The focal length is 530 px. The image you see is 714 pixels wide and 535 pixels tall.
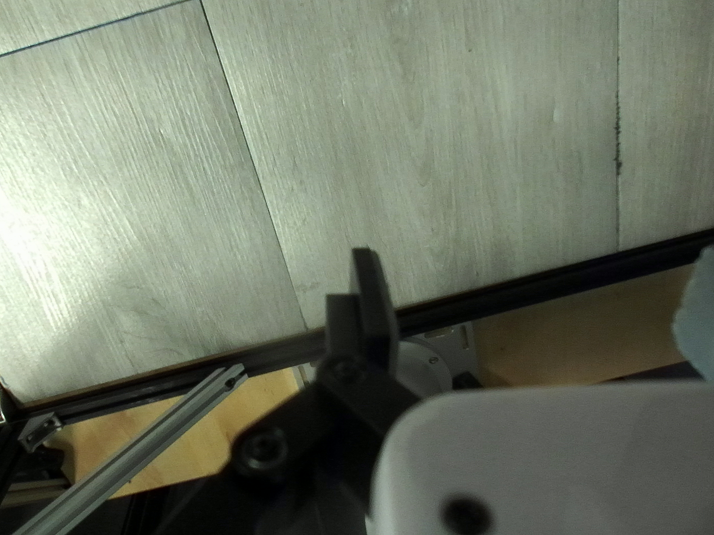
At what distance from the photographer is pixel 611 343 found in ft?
1.909

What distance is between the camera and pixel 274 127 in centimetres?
42.9

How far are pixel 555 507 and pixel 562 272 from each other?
1.586 feet

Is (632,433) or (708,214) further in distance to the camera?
(708,214)

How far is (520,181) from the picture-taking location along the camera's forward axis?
1.578 feet

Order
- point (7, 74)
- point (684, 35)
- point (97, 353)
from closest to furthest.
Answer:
point (7, 74), point (684, 35), point (97, 353)

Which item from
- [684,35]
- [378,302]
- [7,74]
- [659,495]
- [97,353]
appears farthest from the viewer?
[97,353]

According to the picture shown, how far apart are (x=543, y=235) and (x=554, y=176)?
0.056 metres

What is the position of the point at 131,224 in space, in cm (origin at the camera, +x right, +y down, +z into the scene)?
(-19.5, -3.7, 44.8)

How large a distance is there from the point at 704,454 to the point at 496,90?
1.333 feet

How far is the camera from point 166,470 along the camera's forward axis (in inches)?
23.17

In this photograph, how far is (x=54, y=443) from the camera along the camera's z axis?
0.545 meters

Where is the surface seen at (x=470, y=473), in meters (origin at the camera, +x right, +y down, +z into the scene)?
(0.015, 0.028, 0.075)

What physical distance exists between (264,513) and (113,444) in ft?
1.792

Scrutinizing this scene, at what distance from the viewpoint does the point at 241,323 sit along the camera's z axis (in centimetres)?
50.8

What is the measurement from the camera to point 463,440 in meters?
0.079

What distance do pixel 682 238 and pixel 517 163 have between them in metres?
0.187

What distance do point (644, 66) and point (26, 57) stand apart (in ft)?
1.577

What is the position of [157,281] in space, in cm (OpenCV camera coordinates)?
(-18.2, 1.2, 47.6)

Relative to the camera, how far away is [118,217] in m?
0.444

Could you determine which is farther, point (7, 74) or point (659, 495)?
point (7, 74)

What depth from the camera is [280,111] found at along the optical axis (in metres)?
0.423

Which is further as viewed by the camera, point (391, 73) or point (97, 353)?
point (97, 353)
